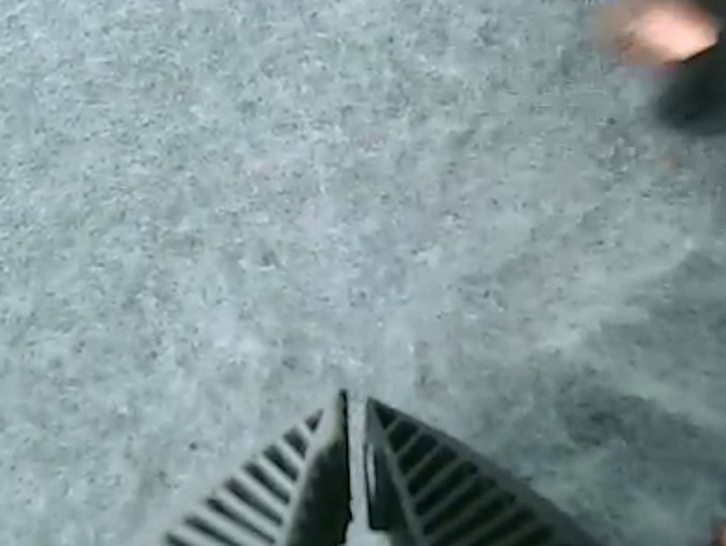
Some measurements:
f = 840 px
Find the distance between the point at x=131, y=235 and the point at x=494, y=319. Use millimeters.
92 millimeters.

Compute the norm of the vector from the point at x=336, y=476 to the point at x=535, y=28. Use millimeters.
135 millimeters.

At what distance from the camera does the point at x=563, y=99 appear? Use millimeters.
200 millimeters.

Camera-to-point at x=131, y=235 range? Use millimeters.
211 millimeters.

